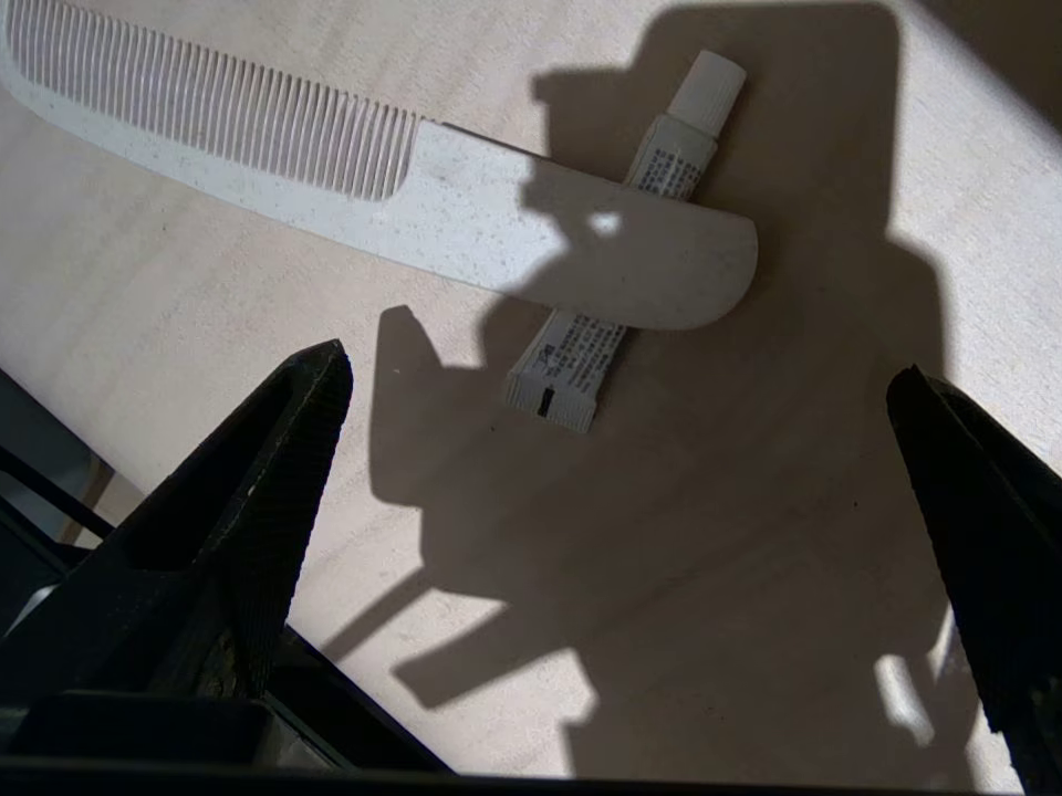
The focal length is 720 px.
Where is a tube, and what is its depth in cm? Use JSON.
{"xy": [580, 352], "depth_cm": 13.6}
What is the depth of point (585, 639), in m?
0.15
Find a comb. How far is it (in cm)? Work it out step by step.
Pixel: (383, 188)
Opposite edges: (341, 242), (385, 104)
Size in the image = √((385 − 341)² + (242 − 104)²) = 145 px
Actual size ≈ 2.7 cm
Depth = focal length × actual size / size in the image = 720 × 2.7 / 145 = 13.4 cm
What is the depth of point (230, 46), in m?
0.14
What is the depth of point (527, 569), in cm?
15.1
